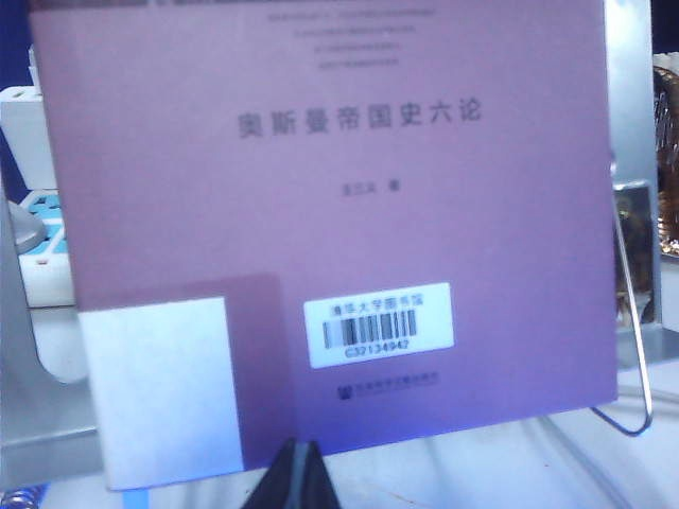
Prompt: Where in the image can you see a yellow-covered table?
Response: yellow-covered table not found

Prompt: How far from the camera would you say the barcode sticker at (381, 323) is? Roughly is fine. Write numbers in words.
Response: one hundred twenty-six millimetres

